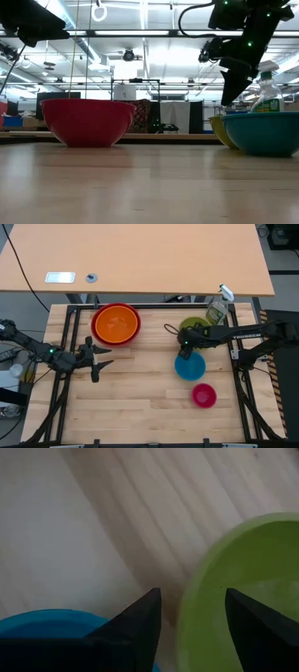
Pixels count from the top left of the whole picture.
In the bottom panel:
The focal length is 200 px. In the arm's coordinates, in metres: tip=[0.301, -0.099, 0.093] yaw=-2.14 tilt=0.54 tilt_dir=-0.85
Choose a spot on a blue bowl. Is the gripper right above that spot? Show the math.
Blue bowl: at (42, 622)
Spot straight below the gripper: (168, 594)
Gap right in the image ≈ -0.085 m
Gap up in the image ≈ -0.017 m
Image right, in the arm's axes = (cos(yaw), sin(yaw)) = (cos(-2.14), sin(-2.14)) = (-0.539, -0.842)
Image up, in the arm's axes = (-sin(yaw), cos(yaw)) = (0.842, -0.539)
Move = gap right × image right + gap up × image up = -0.085 × (-0.539, -0.842) + (-0.017) × (0.842, -0.539) = (0.032, 0.081) m
New position = tip + move = (0.301, -0.099) + (0.032, 0.081) = (0.333, -0.018) m
Distance to move = √(0.032² + 0.081²) = 0.087 m
Lined up (within 0.02 m)? 0.087 ≥ 0.02, so no
